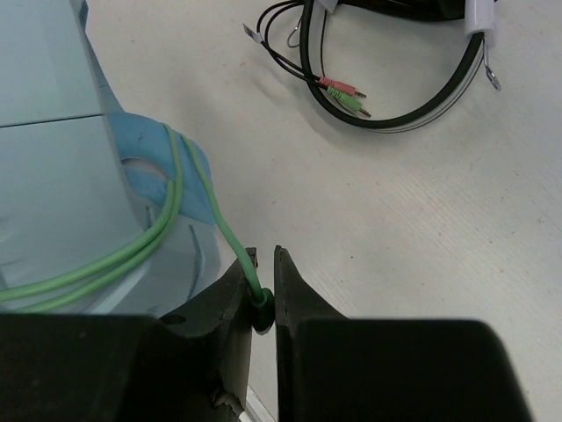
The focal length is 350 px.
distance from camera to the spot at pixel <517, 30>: 10.8 inches.
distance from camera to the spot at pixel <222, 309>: 3.2 inches.
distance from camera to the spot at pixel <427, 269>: 11.3 inches.
